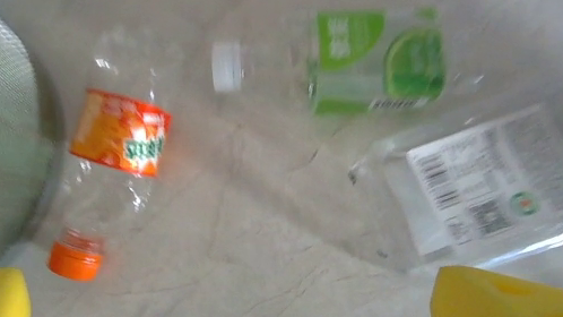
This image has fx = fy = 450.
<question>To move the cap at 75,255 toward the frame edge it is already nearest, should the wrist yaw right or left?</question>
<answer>right</answer>
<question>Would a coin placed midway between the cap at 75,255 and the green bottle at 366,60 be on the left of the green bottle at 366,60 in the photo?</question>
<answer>yes</answer>
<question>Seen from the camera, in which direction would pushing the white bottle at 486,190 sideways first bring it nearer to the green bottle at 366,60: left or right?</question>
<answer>left</answer>
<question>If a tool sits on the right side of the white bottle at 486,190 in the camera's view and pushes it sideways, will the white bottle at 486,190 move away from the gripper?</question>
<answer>no</answer>
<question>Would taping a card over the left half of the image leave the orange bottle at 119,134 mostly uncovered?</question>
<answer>no</answer>
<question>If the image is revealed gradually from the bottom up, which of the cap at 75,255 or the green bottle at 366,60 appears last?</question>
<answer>the green bottle</answer>
